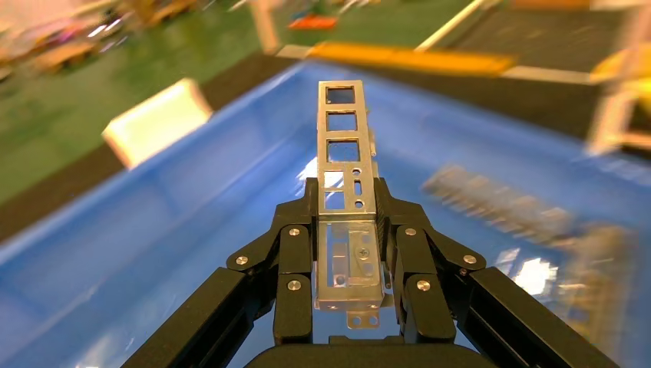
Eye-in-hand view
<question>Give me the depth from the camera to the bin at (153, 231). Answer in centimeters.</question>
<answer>approx. 30 centimeters</answer>
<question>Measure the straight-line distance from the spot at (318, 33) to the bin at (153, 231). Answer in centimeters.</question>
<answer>approx. 381 centimeters</answer>
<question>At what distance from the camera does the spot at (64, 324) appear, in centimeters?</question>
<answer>approx. 25 centimeters</answer>
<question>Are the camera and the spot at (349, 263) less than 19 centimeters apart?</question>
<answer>yes</answer>
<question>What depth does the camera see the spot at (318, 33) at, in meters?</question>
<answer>approx. 3.68 meters</answer>
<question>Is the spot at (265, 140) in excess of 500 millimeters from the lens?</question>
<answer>no</answer>
